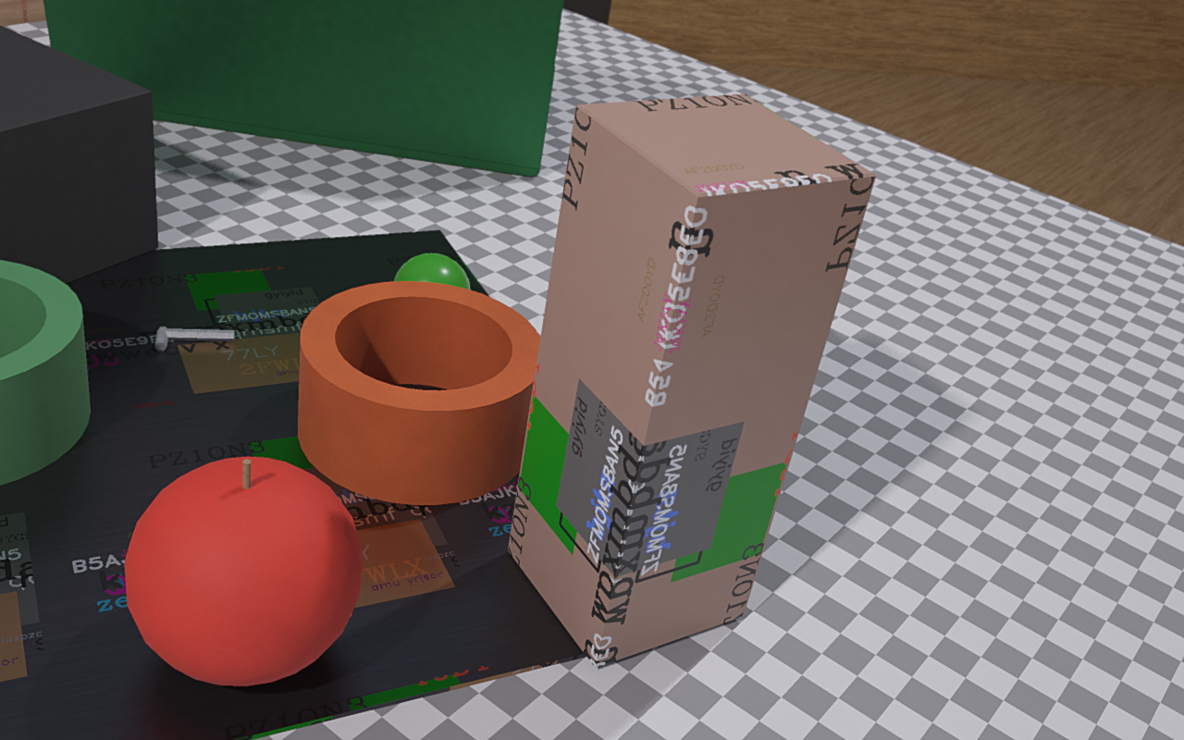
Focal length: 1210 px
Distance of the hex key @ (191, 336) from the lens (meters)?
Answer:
0.575m.
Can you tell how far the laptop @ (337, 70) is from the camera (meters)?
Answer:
0.759m.
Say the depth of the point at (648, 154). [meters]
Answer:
0.358m.
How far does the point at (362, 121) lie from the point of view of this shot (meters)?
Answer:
0.782m.
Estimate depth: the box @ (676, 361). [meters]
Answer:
0.371m.
